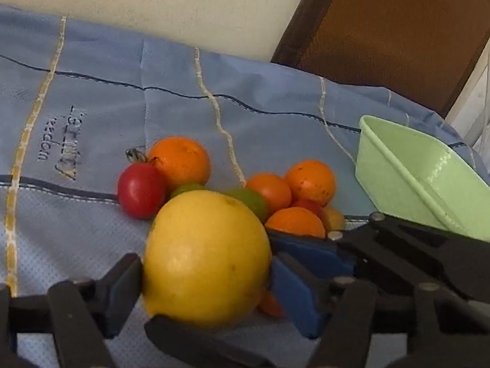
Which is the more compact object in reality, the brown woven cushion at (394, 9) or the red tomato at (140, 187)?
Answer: The red tomato.
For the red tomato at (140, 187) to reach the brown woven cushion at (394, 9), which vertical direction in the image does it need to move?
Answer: Up.
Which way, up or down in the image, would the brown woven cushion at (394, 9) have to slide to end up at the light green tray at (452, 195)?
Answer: Down.
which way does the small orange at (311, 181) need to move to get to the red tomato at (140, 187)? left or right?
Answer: Left.
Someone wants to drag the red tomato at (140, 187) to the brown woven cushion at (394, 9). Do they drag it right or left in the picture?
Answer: Right.
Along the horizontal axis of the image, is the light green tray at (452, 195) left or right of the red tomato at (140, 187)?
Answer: Right.
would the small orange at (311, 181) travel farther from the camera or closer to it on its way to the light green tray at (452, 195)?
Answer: Farther.
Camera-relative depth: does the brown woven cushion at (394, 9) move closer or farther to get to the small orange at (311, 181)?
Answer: Closer.
